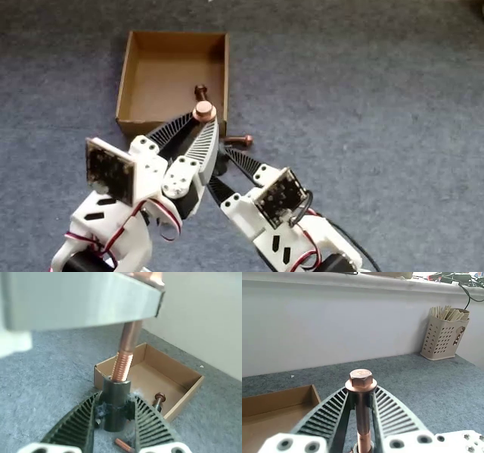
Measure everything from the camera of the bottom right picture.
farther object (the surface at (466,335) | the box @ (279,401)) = surface at (466,335)
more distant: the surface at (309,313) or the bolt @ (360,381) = surface at (309,313)
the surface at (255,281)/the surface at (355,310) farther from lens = surface at (355,310)
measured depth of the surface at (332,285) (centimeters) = 42.6
